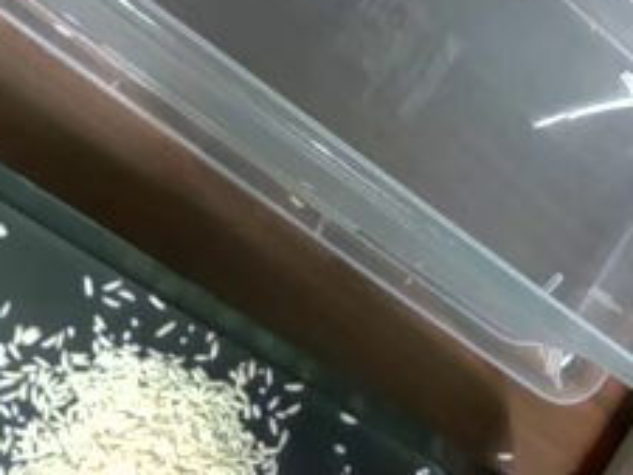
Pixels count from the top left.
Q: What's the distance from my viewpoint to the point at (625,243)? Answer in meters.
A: 0.352
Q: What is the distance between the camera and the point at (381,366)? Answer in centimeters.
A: 32.8
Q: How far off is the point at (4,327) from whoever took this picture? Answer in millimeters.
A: 289
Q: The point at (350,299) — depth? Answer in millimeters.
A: 324
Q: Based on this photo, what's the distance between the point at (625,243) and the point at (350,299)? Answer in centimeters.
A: 11.1
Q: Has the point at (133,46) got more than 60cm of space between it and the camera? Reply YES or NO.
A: NO
